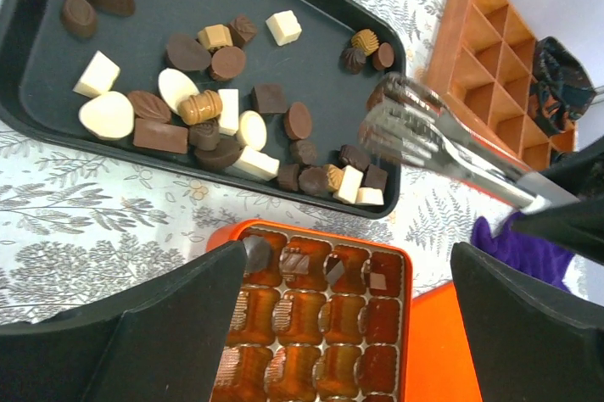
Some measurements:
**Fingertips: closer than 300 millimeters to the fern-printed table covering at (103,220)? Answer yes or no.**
Yes

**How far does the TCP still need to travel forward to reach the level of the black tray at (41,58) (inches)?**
6.0 inches

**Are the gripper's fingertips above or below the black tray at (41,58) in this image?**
Below

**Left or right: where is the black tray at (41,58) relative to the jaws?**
Left

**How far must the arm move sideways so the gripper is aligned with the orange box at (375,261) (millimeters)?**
Right: 23 millimeters

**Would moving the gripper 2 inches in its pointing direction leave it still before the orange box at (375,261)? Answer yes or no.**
Yes

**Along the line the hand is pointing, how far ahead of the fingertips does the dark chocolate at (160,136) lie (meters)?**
0.131 meters

